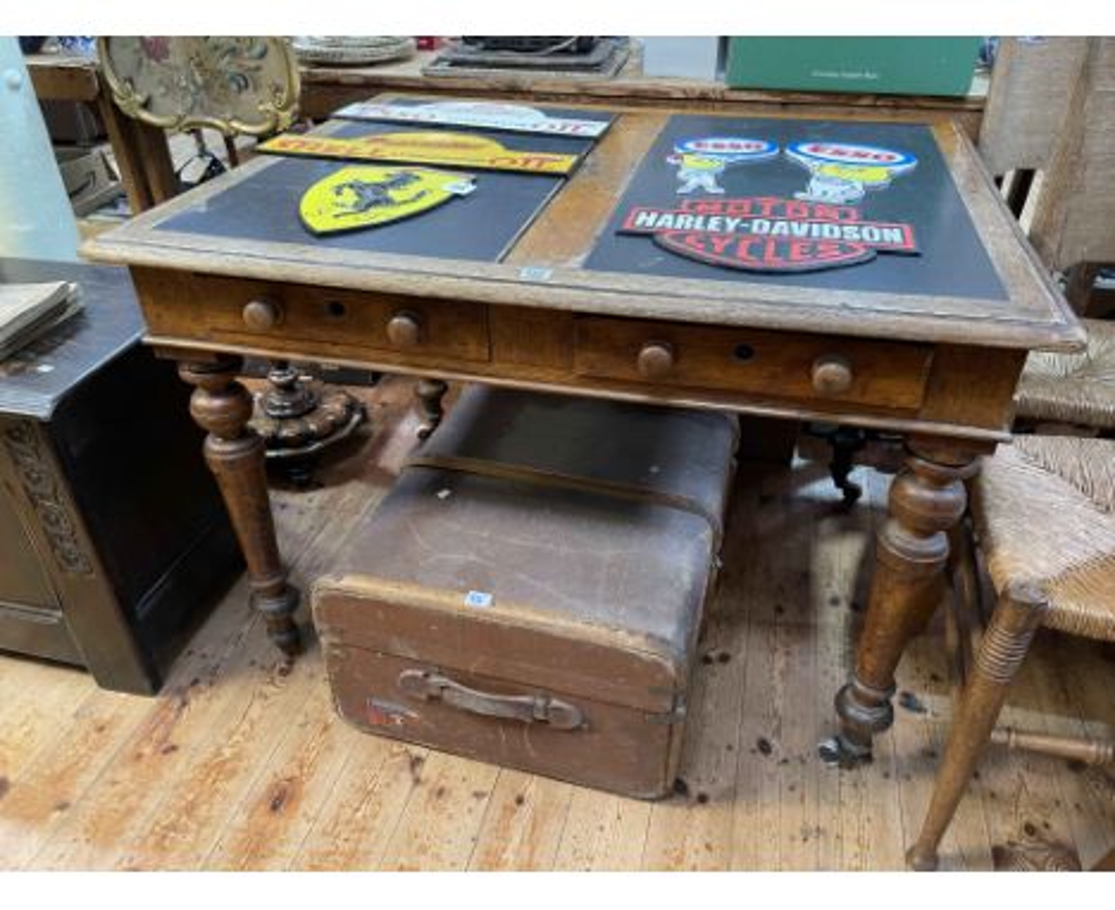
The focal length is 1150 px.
Query: How long is the wooden drawer front seen at (756, 360) in actual size? (Unit: m) Leave out the unit.
Result: 0.44
Query: The yellow sign seen at (422, 151) — how long is it? (Unit: m) Leave out the unit.
Result: 0.50
Query: Between the oak desk seen at (620, 344) and the wooden drawer front seen at (756, 360), how far is it? (Unit: m) Leave out the unit.
Result: 0.17
Query: Determine the physical width of the turned table leg seen at (901, 587). (Unit: m) Leave out the unit.
Result: 0.09
Query: The length of the oak desk is what? (Unit: m) Leave out the unit.
Result: 1.29
Query: Exceeds 0.39 m in width: the vintage canvas trunk?
Result: Yes.
